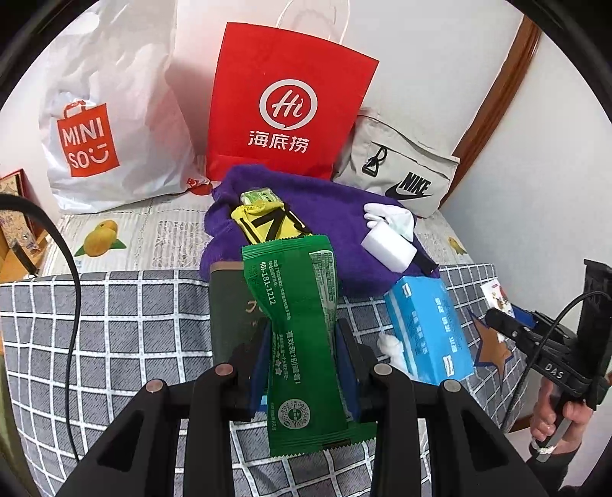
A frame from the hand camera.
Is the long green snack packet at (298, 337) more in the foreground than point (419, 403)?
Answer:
No.
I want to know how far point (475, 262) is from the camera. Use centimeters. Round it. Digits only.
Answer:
63
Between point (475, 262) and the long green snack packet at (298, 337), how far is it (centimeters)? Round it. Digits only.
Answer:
77
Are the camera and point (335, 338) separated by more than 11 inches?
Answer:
No.
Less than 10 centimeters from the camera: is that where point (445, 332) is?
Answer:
No.
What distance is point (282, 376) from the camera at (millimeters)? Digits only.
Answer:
109
